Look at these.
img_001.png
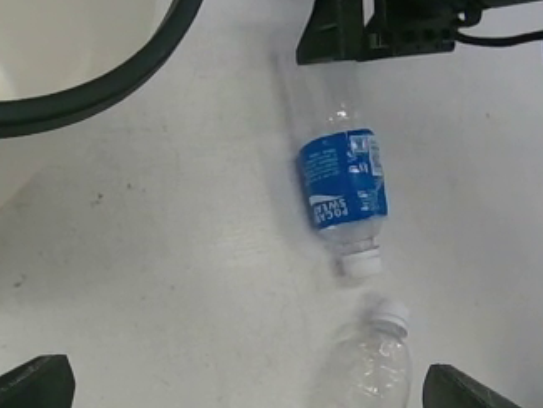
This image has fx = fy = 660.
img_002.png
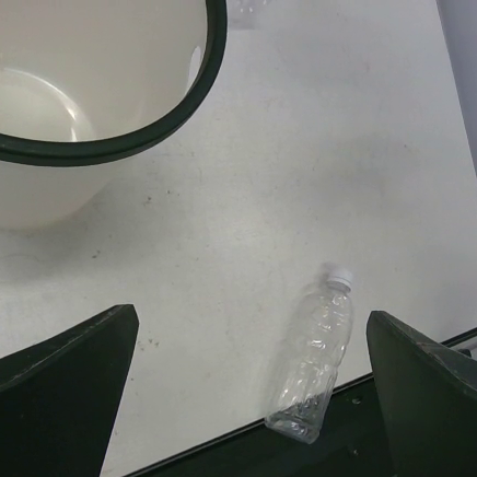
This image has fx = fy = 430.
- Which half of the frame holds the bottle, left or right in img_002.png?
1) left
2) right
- 2)
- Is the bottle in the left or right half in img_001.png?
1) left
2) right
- 2)
